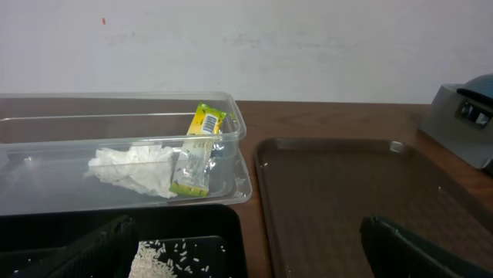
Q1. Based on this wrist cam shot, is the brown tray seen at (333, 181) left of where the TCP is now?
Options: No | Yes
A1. No

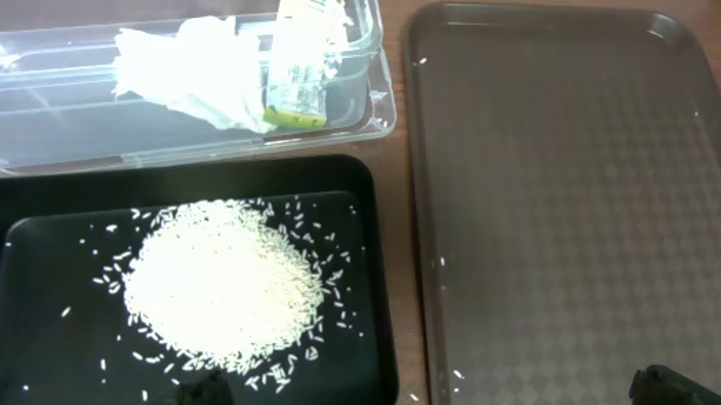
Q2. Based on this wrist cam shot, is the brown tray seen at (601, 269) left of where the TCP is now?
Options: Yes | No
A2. No

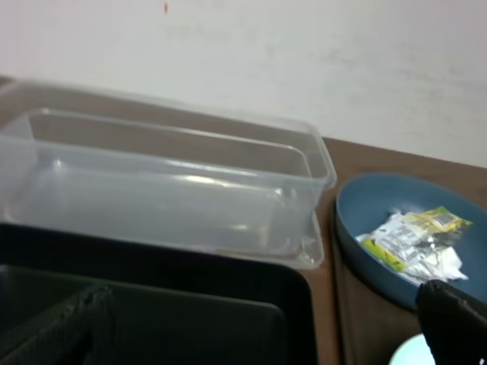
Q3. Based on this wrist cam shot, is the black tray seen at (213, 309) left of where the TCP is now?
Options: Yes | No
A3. Yes

